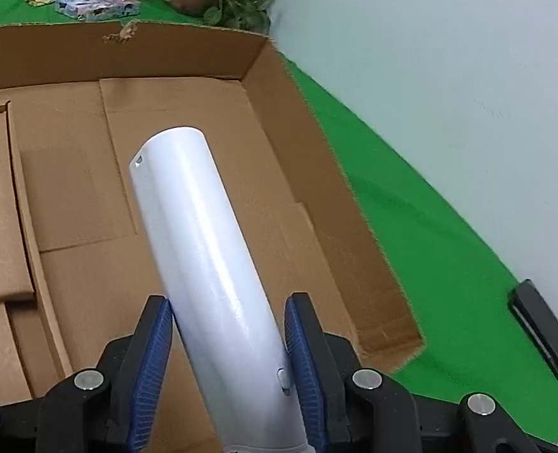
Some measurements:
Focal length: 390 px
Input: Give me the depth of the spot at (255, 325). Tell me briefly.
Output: It's roughly 0.110 m from the lens.
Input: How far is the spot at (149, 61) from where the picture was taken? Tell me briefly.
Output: Roughly 0.344 m.
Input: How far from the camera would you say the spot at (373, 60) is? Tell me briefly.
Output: Approximately 0.739 m.
